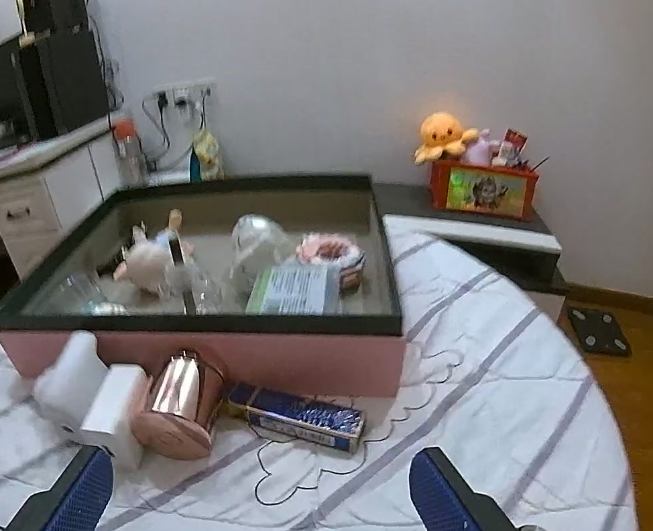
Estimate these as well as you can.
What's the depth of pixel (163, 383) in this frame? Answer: 203 millimeters, roughly.
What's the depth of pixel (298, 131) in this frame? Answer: 1412 millimeters, roughly.
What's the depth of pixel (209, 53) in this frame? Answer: 1280 millimeters, roughly.
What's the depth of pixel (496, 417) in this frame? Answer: 224 millimeters, roughly.
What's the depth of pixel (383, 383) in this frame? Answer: 235 millimeters, roughly.
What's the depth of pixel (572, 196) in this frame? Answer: 1372 millimeters, roughly.
